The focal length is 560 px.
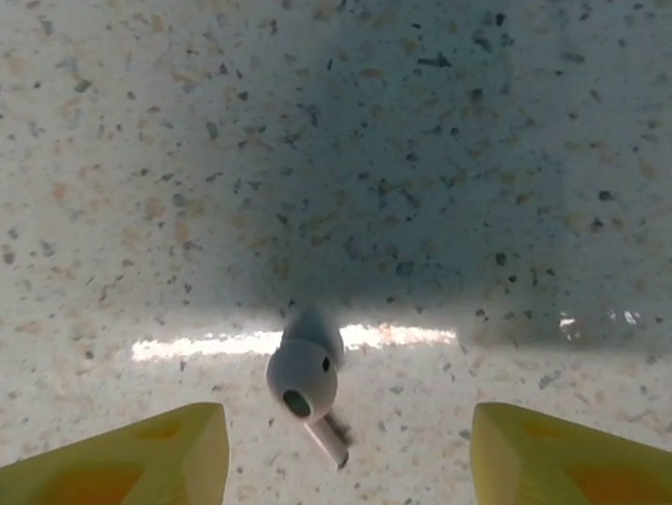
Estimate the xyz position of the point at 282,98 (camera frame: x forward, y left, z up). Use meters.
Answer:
(0.098, 0.010, 0.028)

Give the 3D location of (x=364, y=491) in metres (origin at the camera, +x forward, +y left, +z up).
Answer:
(0.128, -0.006, -0.054)

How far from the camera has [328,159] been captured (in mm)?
101

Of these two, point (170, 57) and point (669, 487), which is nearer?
point (669, 487)

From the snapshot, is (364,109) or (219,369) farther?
(219,369)

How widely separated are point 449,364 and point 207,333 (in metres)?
0.051

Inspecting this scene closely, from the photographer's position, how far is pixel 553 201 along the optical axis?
98mm

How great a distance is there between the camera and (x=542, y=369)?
11.0 centimetres

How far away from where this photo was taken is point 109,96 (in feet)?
0.336

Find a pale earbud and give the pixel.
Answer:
(306,381)

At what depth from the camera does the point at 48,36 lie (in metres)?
0.100

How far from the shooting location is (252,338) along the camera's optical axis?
0.385 ft

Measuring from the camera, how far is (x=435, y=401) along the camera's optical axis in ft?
0.381

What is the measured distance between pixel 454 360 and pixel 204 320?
0.171 ft

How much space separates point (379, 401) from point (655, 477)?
59 millimetres

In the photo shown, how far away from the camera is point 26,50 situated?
0.333 ft

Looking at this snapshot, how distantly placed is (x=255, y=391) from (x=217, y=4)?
78 mm

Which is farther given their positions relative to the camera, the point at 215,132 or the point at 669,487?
the point at 215,132
